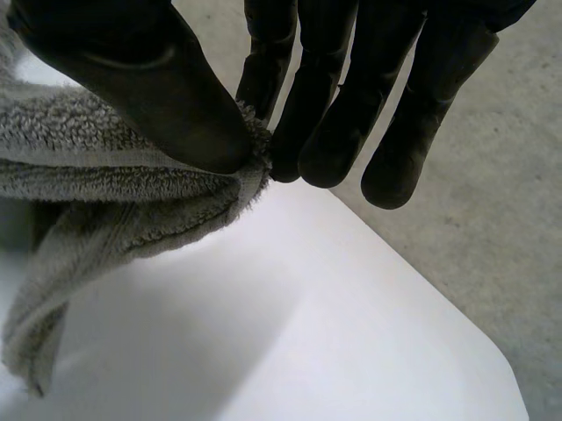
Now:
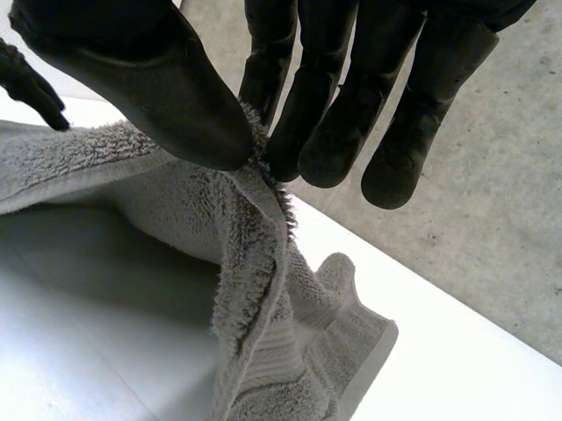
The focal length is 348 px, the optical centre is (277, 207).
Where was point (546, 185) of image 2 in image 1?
[460, 119]
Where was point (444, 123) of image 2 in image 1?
hidden
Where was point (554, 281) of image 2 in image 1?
[445, 210]
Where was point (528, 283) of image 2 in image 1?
[424, 210]
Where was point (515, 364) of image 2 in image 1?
[394, 275]
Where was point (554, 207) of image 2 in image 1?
[462, 142]
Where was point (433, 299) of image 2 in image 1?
[339, 214]
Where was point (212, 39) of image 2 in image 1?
out of view
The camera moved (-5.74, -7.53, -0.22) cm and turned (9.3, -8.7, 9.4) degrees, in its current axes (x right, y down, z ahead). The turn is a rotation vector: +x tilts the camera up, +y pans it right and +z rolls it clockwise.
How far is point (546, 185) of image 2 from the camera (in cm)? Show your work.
In image 1: (460, 119)
Lens distortion: small
Corrected for the turn = (460, 119) rotated by (-9.3, 8.7, -9.4) degrees = (511, 137)
Disparity in y = 137 − 185 = -48 px
Pixels from centre = 137 − 207 = -70 px
Depth = (focal length × move down − pixels from centre × move ahead) ÷ disparity = (348 × (-7.53) − (-70) × (-0.22)) ÷ (-48) = (-2620.44 − 15.4) ÷ (-48) = -2635.84 ÷ (-48) = 54.9 cm
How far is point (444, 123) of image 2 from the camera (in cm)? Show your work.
In image 1: hidden, so can't triangulate
Estimated depth ≈ 60.6 cm
